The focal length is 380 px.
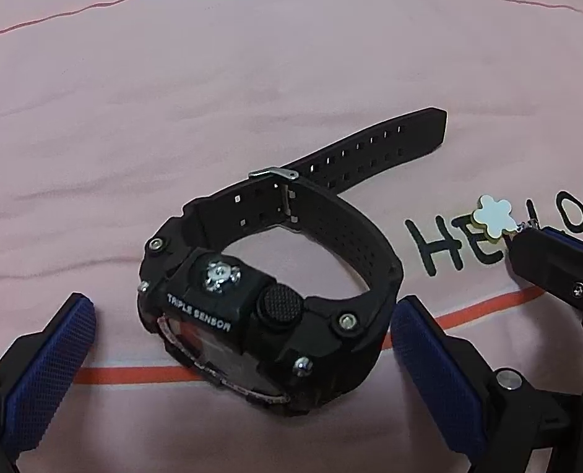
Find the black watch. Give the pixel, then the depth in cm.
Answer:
(268,310), 7.2 cm

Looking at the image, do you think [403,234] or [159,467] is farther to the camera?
[403,234]

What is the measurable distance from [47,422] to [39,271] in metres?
0.062

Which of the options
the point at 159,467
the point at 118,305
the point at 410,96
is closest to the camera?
the point at 159,467

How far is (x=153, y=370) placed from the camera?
10.5 cm

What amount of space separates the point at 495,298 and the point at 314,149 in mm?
92

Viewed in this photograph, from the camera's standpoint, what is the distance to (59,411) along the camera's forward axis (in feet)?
0.305

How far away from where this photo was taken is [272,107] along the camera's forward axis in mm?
160

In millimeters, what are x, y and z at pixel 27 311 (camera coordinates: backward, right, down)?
(-106, -89, 29)

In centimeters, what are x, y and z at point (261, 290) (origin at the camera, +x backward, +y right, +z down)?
(-7.4, -0.6, 1.1)

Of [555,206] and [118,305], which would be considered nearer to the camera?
[118,305]

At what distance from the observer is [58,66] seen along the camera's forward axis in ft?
0.555

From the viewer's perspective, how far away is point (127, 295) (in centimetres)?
11.5

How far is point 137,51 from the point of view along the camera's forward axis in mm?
177

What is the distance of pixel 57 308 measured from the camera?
0.109 metres

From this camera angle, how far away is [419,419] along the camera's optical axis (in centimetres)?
10.4

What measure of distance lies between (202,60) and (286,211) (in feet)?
0.339

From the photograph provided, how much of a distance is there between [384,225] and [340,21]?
0.143m
